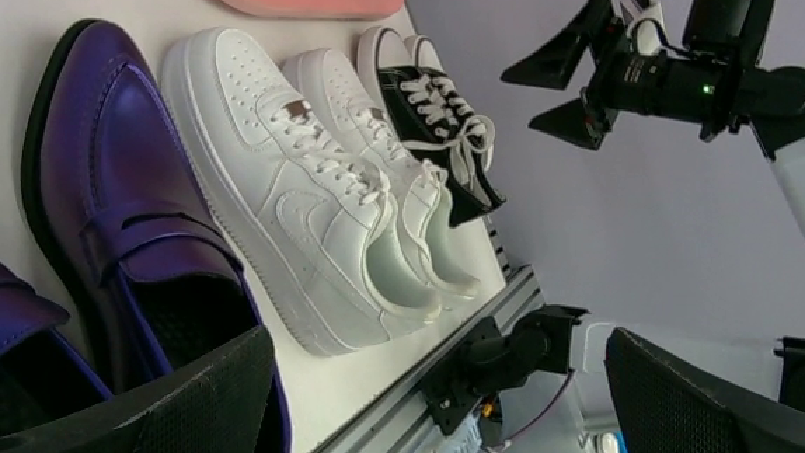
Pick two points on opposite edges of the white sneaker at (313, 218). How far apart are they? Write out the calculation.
Physical span ≈ 27.3 cm
Opposite edges: (196, 35), (392, 339)
Span in pixels = √((392 − 196)² + (339 − 35)²) = 362 px
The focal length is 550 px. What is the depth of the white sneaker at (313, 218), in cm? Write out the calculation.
Distance from the camera = focal length × physical span ÷ span in pixels = 550 × 27.3 ÷ 362 = 41.5 cm
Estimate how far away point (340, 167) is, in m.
0.414
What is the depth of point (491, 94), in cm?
88.6
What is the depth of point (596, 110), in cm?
55.4
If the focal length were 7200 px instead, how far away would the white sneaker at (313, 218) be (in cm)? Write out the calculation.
Distance from the camera = focal length × physical span ÷ span in pixels = 7200 × 27.3 ÷ 362 = 543.0 cm
